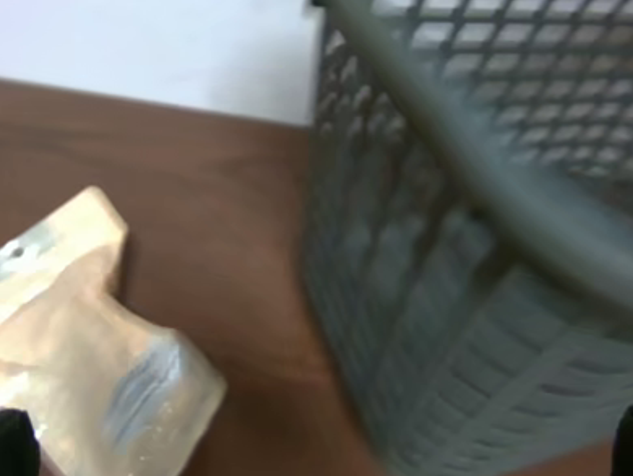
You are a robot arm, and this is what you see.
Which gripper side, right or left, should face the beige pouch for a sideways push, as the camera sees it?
left
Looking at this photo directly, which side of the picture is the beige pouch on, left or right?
left
